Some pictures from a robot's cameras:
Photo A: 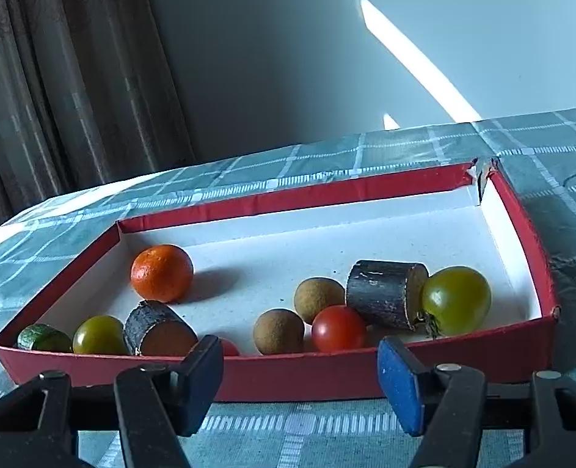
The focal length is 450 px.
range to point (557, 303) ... 164 millimeters
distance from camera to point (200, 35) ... 1221 millimeters
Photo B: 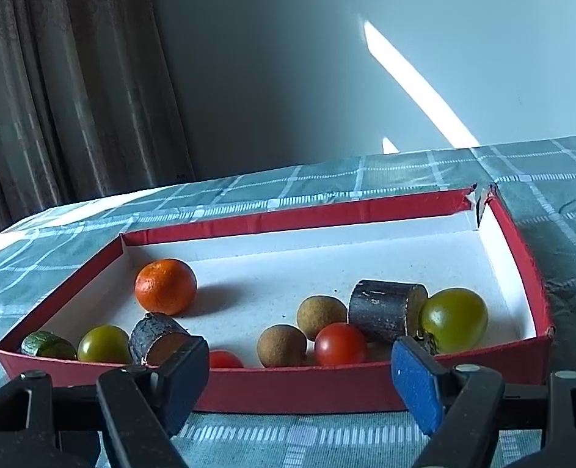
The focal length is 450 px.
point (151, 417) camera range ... 72 millimeters
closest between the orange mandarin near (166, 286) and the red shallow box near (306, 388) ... the red shallow box
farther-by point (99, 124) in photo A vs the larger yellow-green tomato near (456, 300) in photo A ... 929 millimeters
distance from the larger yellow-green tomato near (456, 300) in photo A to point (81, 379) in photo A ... 197 millimeters
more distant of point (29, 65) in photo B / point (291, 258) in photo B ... point (29, 65) in photo B
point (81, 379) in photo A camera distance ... 222 millimeters
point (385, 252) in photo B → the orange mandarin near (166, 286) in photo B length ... 161 millimeters
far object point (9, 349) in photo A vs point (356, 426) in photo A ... point (9, 349) in photo A
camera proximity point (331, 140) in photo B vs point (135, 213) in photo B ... point (135, 213) in photo B
